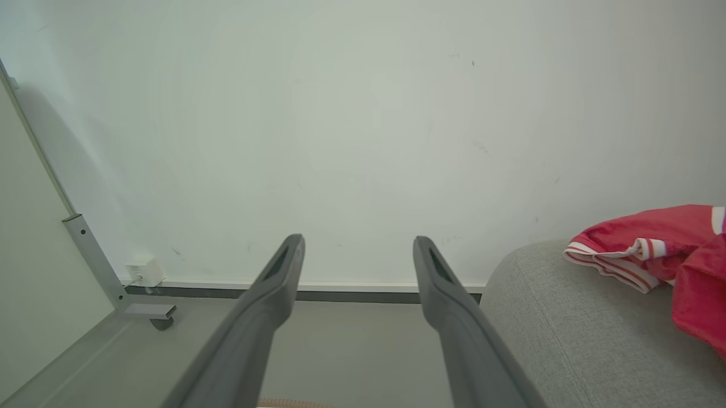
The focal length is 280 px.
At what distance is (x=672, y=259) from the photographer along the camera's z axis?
0.736ft

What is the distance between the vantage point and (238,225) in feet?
2.554

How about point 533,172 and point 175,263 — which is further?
point 175,263

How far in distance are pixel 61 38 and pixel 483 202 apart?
3.558ft

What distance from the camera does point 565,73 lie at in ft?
1.603

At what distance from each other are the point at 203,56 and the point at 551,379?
2.648ft

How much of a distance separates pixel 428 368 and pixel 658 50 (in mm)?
741

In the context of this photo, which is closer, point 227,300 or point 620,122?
point 620,122

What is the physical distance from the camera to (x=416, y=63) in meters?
0.526

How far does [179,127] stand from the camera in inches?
26.54

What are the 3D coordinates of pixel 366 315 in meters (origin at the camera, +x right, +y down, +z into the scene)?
(0.011, 0.253, 0.776)

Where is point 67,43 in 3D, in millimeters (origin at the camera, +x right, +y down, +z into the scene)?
(-719, -444, 624)

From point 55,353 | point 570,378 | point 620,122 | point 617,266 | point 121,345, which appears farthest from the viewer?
point 121,345

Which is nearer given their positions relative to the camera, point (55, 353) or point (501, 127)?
point (501, 127)

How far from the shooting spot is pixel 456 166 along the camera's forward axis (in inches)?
23.64

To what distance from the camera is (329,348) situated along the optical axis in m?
0.694

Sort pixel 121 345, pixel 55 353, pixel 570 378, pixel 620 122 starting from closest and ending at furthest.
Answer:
pixel 570 378
pixel 620 122
pixel 55 353
pixel 121 345

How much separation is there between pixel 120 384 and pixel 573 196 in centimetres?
115.3

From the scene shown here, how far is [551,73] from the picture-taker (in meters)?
0.493

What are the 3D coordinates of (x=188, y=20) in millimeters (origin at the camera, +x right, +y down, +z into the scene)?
(-364, -430, 560)

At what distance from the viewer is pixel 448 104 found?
21.61 inches

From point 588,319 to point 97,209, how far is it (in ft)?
4.032

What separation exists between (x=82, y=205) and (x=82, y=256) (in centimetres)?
25.1
